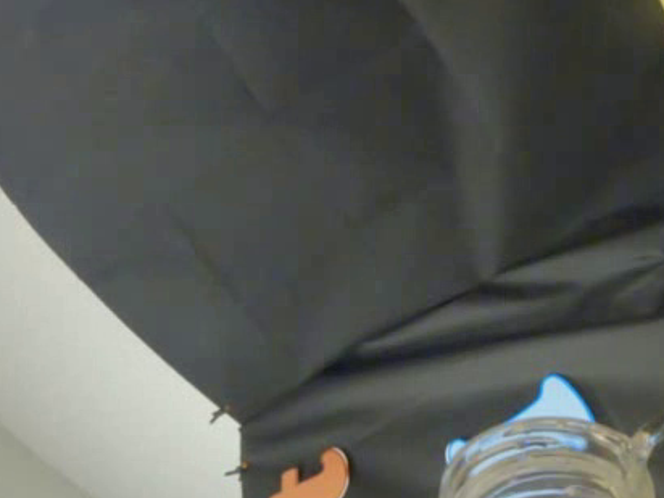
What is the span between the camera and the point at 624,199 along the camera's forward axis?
0.972 metres

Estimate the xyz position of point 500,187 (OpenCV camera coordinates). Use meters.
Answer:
(0.323, -0.144, 1.014)

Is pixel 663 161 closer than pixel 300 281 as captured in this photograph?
Yes

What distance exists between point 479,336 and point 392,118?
0.534 m

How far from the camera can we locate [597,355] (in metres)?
0.771

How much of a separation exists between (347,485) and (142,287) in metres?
0.750

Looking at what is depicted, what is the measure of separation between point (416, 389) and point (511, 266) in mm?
371

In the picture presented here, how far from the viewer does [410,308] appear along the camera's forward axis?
4.056 ft

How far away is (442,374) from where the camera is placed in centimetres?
103.3

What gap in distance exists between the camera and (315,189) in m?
1.072

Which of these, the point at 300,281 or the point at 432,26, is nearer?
the point at 432,26

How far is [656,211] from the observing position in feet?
3.039

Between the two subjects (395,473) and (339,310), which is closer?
(395,473)

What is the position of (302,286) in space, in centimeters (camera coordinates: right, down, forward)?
(-6.9, 9.4, 123.6)

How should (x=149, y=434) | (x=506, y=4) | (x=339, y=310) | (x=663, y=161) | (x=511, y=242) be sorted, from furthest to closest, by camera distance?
(x=149, y=434)
(x=339, y=310)
(x=511, y=242)
(x=663, y=161)
(x=506, y=4)

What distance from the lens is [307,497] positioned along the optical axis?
111.3 cm

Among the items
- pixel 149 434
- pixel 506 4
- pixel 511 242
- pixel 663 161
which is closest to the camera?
pixel 506 4

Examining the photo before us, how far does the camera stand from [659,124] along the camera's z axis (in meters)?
0.868

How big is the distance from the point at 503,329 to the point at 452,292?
203 millimetres

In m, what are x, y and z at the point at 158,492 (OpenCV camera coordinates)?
(-0.890, 1.105, 2.074)

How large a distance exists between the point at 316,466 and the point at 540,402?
2.012ft

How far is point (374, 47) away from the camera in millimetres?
856

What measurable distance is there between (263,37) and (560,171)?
64.3cm
